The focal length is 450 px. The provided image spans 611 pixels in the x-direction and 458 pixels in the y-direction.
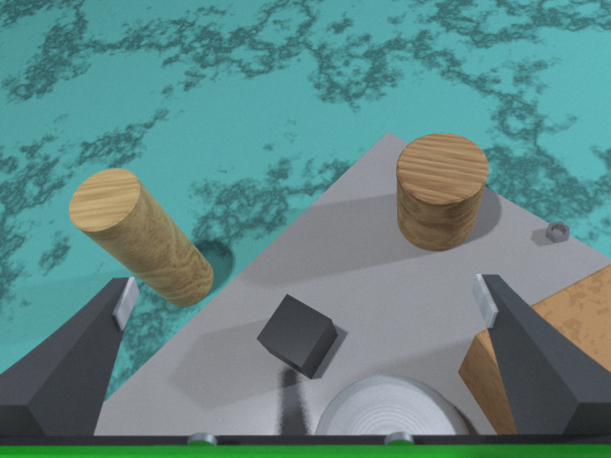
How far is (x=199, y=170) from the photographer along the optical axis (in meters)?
0.31

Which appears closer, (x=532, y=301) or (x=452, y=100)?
(x=532, y=301)

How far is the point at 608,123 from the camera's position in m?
0.27

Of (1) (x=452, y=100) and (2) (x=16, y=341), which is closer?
(2) (x=16, y=341)

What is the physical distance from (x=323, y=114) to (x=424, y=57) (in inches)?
3.37

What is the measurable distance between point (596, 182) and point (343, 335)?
0.538ft

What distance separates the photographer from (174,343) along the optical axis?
0.811 feet

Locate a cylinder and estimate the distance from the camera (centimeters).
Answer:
(141,236), 19.6 centimeters

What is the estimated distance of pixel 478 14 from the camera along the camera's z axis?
13.18 inches

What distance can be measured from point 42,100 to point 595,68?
1.369ft

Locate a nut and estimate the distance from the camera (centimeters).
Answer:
(557, 226), 23.8 centimeters

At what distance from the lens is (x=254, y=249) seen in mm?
268

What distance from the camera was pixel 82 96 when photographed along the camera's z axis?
0.37 metres

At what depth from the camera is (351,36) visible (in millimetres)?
348

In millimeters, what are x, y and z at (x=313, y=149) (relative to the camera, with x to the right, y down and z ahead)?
(5, -53, 299)

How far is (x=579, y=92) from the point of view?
0.28m

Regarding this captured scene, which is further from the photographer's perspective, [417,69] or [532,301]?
[417,69]

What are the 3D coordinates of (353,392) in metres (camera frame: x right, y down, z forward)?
(0.018, 0.062, 0.170)

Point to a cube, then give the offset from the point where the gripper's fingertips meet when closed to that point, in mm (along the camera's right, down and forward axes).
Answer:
(299, 336), offset (-3, 35, 82)

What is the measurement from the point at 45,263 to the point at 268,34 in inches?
9.48
